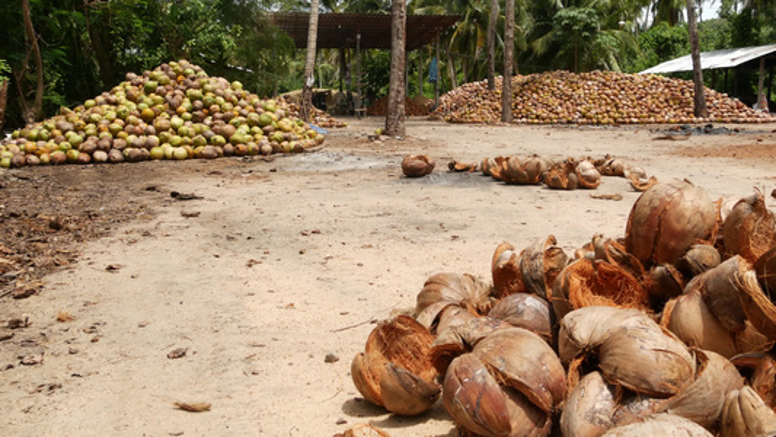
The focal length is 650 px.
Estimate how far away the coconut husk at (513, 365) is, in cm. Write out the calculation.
Opposite edges: (476, 342), (563, 400)
Actual size ~ 36.0 cm
Size in pixels = sqrt((563 - 476)**2 + (400 - 342)**2) = 105 px
Distance = focal length * actual size / size in pixels = 650 * 36.0 / 105 = 222.9 cm
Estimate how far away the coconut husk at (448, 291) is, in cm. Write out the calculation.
Opposite edges: (418, 294), (489, 294)
Actual size ~ 36.5 cm
Size in pixels = 489 - 418 = 71 px
Distance = focal length * actual size / size in pixels = 650 * 36.5 / 71 = 334.2 cm
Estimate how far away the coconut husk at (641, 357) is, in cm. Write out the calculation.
Opposite edges: (610, 333), (685, 387)
Actual size ~ 29.8 cm
Size in pixels = sqrt((685 - 610)**2 + (387 - 333)**2) = 92 px
Distance = focal length * actual size / size in pixels = 650 * 29.8 / 92 = 210.5 cm
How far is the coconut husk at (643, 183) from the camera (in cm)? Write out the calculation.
Opposite edges: (628, 183), (658, 181)
Actual size ~ 35.2 cm
Size in pixels = sqrt((658 - 628)**2 + (183 - 181)**2) = 30 px
Distance = focal length * actual size / size in pixels = 650 * 35.2 / 30 = 762.7 cm
